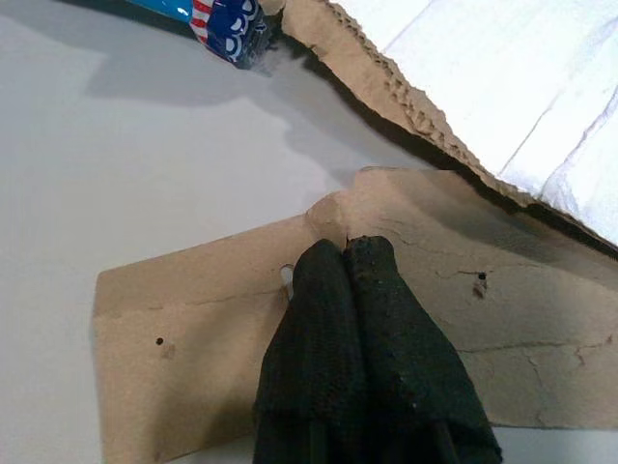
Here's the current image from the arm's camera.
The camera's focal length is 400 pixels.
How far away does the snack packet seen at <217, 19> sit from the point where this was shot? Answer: It's roughly 139 mm from the lens.
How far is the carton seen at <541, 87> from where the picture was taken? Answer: The carton seen at <541, 87> sits about 116 mm away.
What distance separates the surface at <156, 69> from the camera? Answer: 163 mm or so.
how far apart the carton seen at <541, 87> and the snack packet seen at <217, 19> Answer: I'd say 111 mm.
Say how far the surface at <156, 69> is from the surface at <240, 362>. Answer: That's roughly 131 mm.
